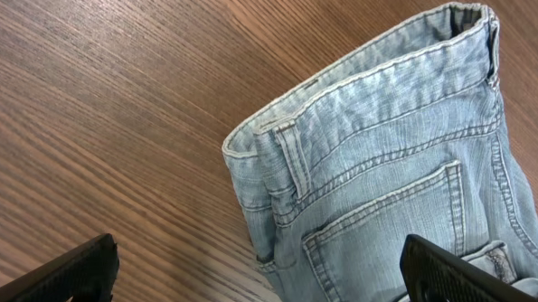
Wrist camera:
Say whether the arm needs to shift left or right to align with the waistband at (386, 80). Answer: Right.
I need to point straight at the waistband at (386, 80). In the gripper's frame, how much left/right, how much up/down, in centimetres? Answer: Right 8 centimetres, up 3 centimetres.
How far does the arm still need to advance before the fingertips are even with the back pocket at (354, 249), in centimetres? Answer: 9 centimetres.
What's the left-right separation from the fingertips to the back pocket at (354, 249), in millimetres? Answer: Right 71 millimetres.
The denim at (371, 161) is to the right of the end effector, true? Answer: Yes.
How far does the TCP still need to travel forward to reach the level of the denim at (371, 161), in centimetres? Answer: 12 centimetres.
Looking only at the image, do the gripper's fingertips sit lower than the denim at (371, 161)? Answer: Yes.
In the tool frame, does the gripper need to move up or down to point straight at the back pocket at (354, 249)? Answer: Down.
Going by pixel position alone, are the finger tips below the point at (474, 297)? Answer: No.
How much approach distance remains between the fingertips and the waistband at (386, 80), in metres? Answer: 0.12 metres.
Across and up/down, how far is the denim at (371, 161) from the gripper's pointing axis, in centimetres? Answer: Right 8 centimetres, down 3 centimetres.
